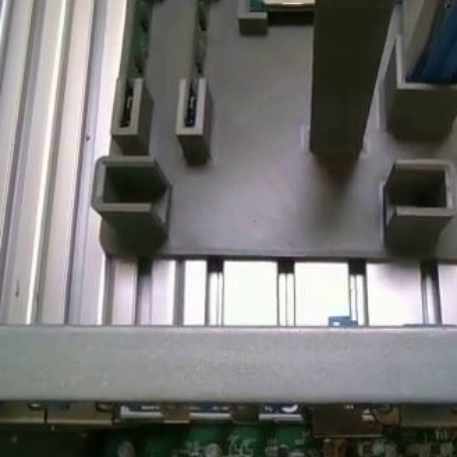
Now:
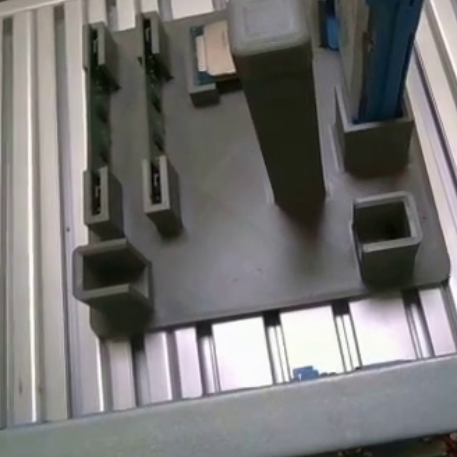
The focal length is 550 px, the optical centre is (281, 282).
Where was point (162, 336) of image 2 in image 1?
[171, 264]
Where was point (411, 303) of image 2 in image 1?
[427, 275]
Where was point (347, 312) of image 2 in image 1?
[362, 273]
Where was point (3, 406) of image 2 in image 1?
out of view
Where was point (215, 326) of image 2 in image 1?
[227, 263]
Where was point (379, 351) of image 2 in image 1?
[388, 318]
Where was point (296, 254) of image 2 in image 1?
[321, 205]
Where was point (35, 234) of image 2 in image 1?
[53, 137]
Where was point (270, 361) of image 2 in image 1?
[278, 308]
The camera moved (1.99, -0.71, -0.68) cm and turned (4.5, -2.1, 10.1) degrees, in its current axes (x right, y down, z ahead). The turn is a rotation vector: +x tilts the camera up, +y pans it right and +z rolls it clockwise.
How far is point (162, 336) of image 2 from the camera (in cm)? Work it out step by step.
Same point in image 1: (171, 264)
Lens distortion: small
With the camera's turn undone = (171, 264) rotated by (-4.5, 2.1, -10.1) degrees = (194, 325)
Shift in x = 194 − 162 = 32 px
Pixels from centre = 194 − 281 = -87 px
Depth = (focal length × move right − pixels from centre × move ahead) / shift = (550 × 1.99 − (-87) × (-0.68)) / 32 = (1094.5 − 59.16) / 32 = 1035.34 / 32 = 32.4 cm
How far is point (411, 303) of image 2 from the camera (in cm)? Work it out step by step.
Same point in image 1: (427, 275)
Lens distortion: small
With the camera's turn undone = (427, 275) rotated by (-4.5, 2.1, -10.1) degrees = (449, 291)
Shift in x = 449 − 411 = 38 px
Pixels from centre = 449 − 281 = 168 px
Depth = (focal length × move right − pixels from centre × move ahead) / shift = (550 × 1.99 − 168 × (-0.68)) / 38 = (1094.5 − (-114.24)) / 38 = 1208.74 / 38 = 31.8 cm
